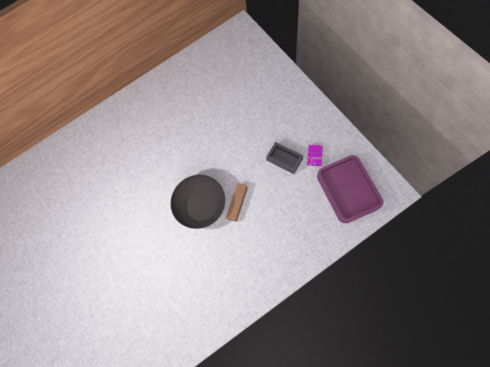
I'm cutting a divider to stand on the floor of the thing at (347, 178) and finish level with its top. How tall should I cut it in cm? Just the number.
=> 1.8
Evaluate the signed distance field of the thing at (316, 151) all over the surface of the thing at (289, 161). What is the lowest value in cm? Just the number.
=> 1.3
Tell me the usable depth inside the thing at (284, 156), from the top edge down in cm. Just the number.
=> 2.0
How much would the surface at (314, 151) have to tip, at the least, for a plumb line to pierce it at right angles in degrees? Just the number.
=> 0
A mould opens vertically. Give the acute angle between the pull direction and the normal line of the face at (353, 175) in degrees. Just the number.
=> 0
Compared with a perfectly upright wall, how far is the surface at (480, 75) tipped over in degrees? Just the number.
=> 0
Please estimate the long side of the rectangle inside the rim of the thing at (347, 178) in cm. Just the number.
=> 15.4
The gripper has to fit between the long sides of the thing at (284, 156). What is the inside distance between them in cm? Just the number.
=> 3.9
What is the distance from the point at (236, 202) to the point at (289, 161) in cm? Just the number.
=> 20.4
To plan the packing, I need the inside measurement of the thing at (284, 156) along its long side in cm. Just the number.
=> 7.8
